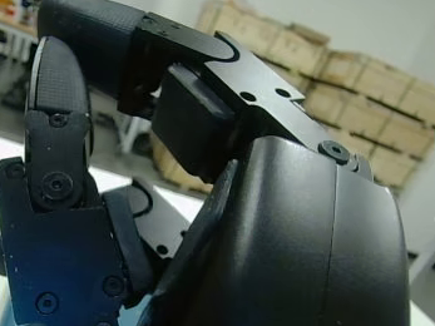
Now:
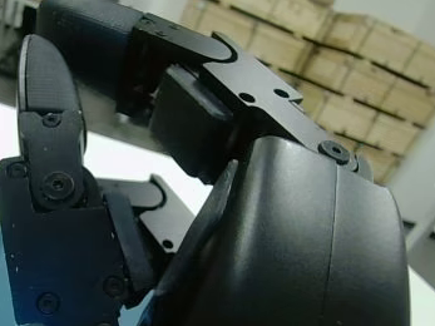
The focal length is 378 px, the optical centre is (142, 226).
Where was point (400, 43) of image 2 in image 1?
[394, 79]
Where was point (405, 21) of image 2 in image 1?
[398, 59]
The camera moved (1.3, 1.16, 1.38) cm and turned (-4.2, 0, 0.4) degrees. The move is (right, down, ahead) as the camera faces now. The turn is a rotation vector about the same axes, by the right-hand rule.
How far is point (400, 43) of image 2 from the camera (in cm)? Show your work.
In image 1: (394, 79)
Lens distortion: small
Without the rotation = (394, 79) rotated by (4.2, 0, -0.4) degrees = (401, 44)
Shift in x = 401 - 400 = 1 px, too small to triangulate
Depth ≈ 254.7 cm
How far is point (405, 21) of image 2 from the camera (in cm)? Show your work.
In image 1: (398, 59)
Lens distortion: small
Without the rotation = (398, 59) rotated by (4.2, 0, -0.4) degrees = (406, 23)
Shift in y = 23 - 21 = 2 px, too small to triangulate
Depth ≈ 288.7 cm
